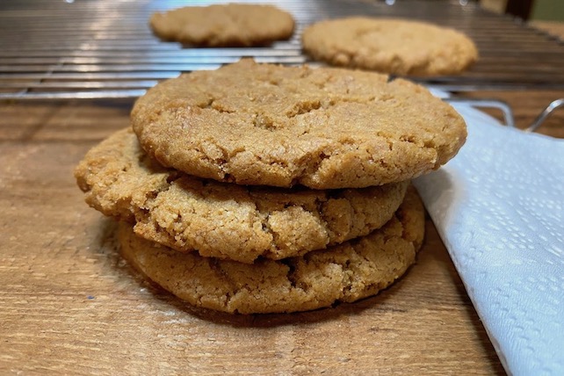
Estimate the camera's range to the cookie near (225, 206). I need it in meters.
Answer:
approx. 0.204 meters
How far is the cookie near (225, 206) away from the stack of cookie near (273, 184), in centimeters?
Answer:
approx. 1.4 centimeters
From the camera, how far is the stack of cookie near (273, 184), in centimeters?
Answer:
approx. 20.2 centimeters
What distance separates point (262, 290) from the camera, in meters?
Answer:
approx. 0.207 meters
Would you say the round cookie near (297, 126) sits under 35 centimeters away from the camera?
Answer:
yes
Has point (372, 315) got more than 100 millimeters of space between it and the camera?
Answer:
yes
